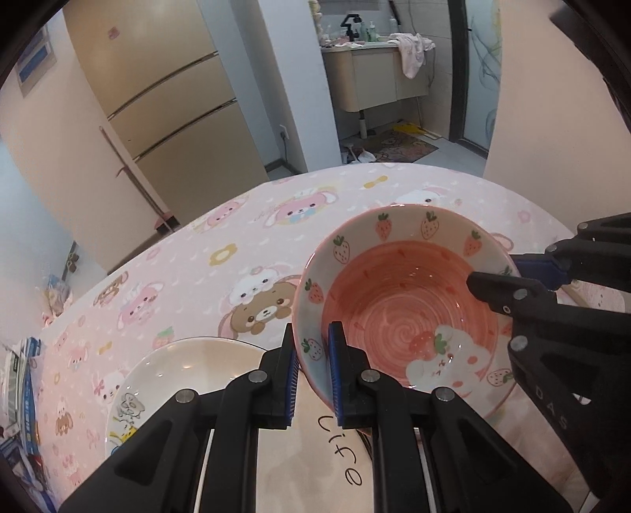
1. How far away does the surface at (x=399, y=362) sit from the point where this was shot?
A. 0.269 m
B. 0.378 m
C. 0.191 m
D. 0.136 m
D. 0.136 m
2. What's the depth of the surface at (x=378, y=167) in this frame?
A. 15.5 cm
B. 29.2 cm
B. 29.2 cm
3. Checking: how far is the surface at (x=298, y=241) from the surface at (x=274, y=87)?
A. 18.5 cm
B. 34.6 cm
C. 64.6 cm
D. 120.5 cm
D. 120.5 cm
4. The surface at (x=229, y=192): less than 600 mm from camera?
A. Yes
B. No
B. No
